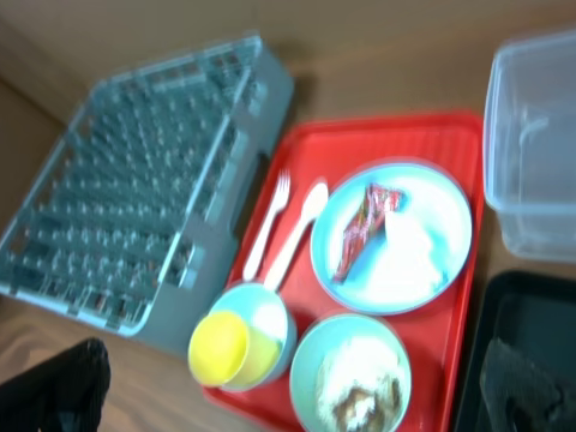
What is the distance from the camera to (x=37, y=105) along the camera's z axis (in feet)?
3.044

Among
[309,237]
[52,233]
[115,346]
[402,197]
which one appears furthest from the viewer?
[52,233]

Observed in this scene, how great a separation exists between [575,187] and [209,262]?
42.9 cm

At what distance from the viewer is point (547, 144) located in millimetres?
412

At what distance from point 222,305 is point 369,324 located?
186mm

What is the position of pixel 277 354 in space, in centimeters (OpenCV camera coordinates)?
(-1.1, 14.6, 41.1)

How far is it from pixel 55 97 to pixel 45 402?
1.077m

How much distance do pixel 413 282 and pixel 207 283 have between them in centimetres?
26.7

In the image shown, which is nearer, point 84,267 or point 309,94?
point 309,94

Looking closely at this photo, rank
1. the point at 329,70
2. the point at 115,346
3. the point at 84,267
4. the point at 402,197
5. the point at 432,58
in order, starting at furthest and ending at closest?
the point at 84,267 > the point at 329,70 > the point at 115,346 > the point at 432,58 > the point at 402,197

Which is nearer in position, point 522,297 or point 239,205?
point 522,297

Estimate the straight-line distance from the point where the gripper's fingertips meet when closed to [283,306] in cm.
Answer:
34.1

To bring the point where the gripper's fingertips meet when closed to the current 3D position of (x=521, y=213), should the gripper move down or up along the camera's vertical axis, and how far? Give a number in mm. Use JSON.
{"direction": "up", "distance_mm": 37}

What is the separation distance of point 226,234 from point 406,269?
9.92 inches

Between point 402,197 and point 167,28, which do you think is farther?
point 167,28

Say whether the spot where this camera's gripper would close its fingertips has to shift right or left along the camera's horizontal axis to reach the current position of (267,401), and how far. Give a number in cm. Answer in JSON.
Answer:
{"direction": "left", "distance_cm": 2.5}

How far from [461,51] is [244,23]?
1.171 ft

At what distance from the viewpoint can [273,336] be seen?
46.5 centimetres

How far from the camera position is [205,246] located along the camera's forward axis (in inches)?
20.58

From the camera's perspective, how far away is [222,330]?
416 mm

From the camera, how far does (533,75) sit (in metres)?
0.382

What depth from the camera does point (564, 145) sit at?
0.402 metres

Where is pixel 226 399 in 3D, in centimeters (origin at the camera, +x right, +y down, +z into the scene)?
(-7.2, 21.5, 45.7)

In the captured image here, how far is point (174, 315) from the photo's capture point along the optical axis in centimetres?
48.6

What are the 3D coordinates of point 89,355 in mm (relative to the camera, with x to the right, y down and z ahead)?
(-44, 31, 87)

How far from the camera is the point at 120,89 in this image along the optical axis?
2.794 feet

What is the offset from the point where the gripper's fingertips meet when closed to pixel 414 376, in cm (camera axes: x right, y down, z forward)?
(12.2, 12.1, 28.1)
